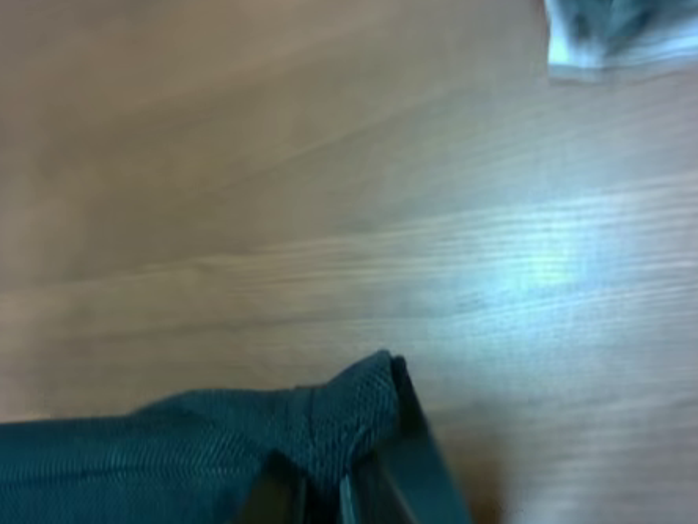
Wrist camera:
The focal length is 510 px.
If I'm looking through this camera, how far away is pixel (525, 192) (centimetres)?

The depth is 44.6 cm.

At what distance from the camera does pixel (84, 96) appear (centimetres)?

The camera is 68.5 cm from pixel (84, 96).

Is pixel (65, 342) less than 40 cm away from where the picture was taken? Yes or no?

No

Depth estimate for pixel (429, 19), please. (Unit: centimetres)

50.4 cm or so.

What's the range from the camera to pixel (439, 129) (centimetres)?

48.3 cm or so.

How far are pixel (429, 19) and pixel (84, 96) from each other (centimetres)?

It's about 48.1 cm.

What depth would a depth sensor at the camera report for pixel (645, 438) (centimetres)?

The depth is 38.6 cm.

